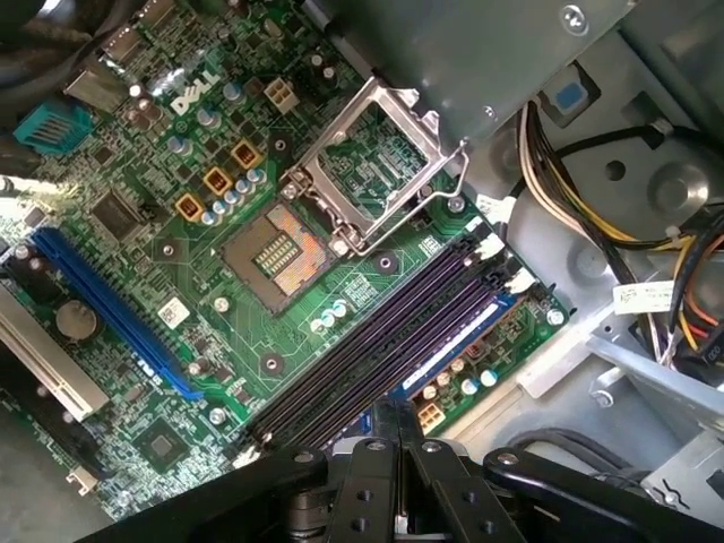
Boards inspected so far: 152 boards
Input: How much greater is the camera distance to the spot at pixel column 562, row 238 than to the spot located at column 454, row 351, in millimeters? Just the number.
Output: 37
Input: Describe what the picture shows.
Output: A black gripper reaches into an open metal computer case holding a green Dell motherboard with an open processor socket, long slots and bundles of coloured wires.
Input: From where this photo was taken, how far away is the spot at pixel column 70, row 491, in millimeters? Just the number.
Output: 228
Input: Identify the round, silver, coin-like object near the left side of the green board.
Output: It is a coin cell battery.
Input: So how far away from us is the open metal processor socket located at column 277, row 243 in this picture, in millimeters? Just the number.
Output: 216
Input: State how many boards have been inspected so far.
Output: 152 boards
